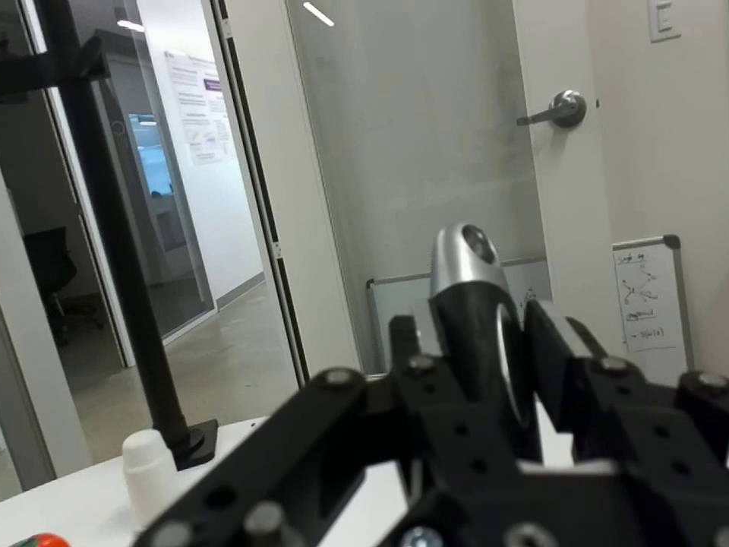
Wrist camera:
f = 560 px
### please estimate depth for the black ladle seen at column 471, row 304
6.2 in

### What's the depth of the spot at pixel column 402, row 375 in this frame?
4.8 in

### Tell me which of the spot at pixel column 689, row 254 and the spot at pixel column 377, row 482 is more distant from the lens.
the spot at pixel column 689, row 254

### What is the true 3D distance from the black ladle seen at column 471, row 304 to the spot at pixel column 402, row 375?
1.7 in

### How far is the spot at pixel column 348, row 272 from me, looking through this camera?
66.0 in

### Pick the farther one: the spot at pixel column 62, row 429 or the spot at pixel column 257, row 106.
the spot at pixel column 257, row 106

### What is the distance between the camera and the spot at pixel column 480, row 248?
6.8 in

